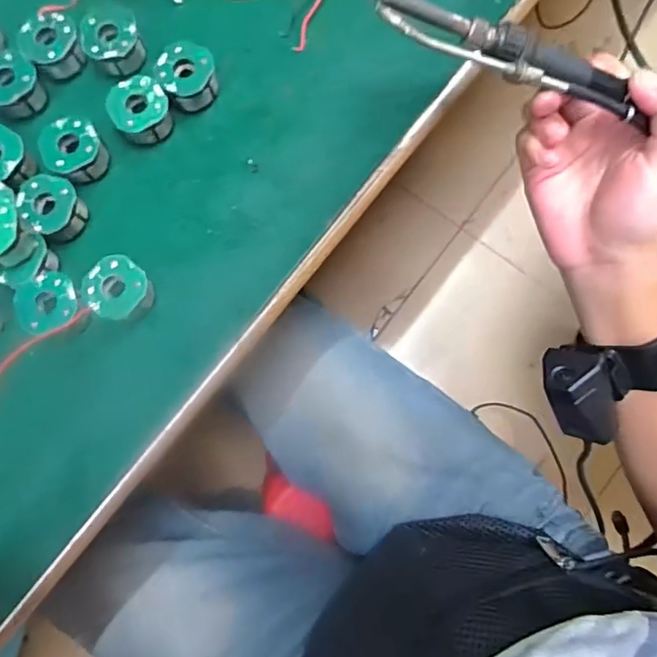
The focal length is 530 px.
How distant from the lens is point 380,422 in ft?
1.55

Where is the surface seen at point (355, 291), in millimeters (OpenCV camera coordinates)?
(67, -90, 1293)

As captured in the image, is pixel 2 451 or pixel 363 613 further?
pixel 363 613

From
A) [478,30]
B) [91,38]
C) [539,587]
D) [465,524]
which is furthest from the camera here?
[465,524]

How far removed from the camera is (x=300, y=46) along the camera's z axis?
30.9 centimetres

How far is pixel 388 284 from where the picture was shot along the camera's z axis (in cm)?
124.5

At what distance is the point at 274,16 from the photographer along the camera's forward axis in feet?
1.03

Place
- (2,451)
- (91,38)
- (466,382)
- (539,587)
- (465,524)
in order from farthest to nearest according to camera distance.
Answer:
(466,382) > (465,524) > (539,587) > (91,38) > (2,451)

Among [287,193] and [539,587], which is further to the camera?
[539,587]

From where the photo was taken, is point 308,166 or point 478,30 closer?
point 478,30

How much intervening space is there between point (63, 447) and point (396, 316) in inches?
32.55

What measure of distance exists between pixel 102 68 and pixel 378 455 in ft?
1.17

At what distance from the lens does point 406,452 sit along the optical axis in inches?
18.26

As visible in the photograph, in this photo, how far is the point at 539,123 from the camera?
0.904 feet

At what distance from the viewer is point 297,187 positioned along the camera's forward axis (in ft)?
0.96

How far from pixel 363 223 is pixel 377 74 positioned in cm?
92.5

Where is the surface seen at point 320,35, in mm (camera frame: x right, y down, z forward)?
(-4, -172, 310)

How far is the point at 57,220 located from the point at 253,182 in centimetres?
10.5

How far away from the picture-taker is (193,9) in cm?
31.6

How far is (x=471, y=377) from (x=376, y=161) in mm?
676

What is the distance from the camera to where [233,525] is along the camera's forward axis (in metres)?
0.50

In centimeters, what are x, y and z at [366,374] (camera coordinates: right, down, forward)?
(3.5, 4.3, 48.5)

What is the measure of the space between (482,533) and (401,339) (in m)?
0.62
